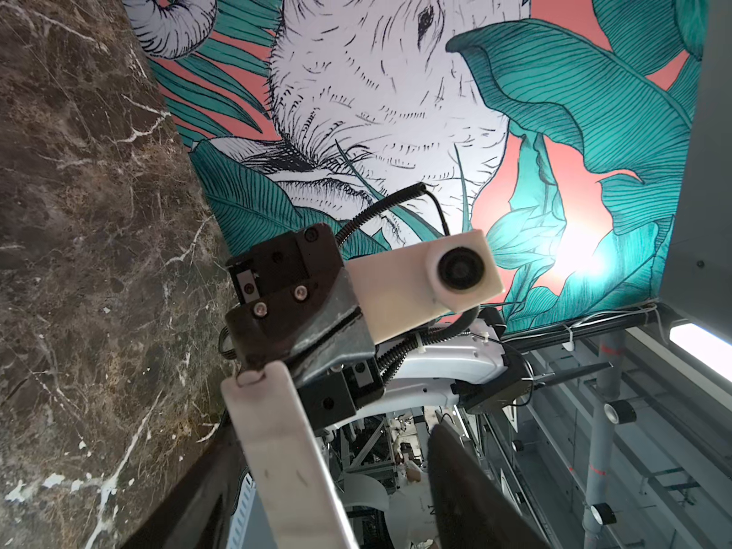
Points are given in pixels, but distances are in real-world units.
**Question:** Determine the distance from the spot at (165, 464) to the spot at (396, 392).
**Answer:** 28.7cm

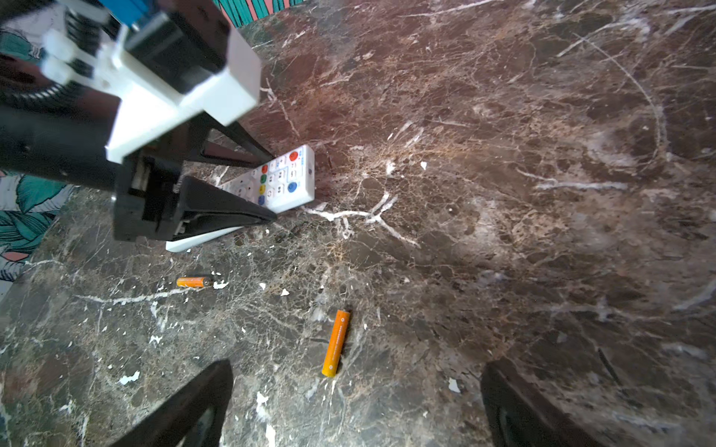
**Question:** Determine the distance from the spot at (198, 397) to the remote at (288, 181).
**Answer:** 16.1cm

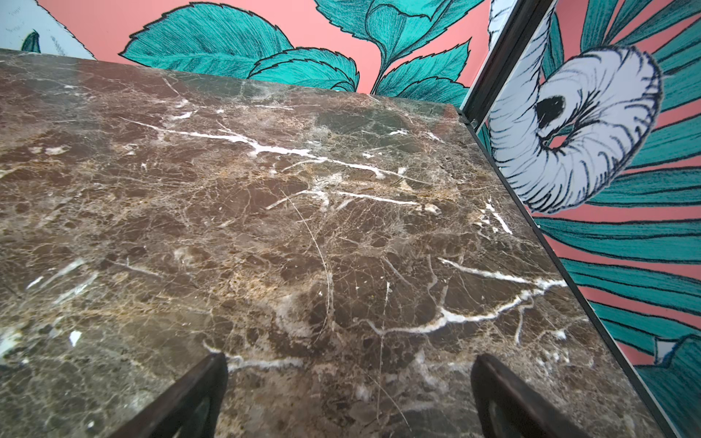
**Question:** Determine the distance from the spot at (457, 168) to the spot at (216, 18).
**Answer:** 36.6cm

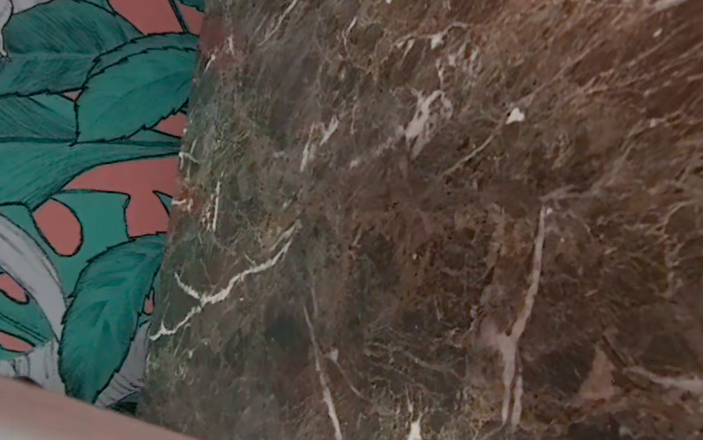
**Question:** Determine the distance from the spot at (67, 209) to the spot at (432, 95).
**Answer:** 46.7cm

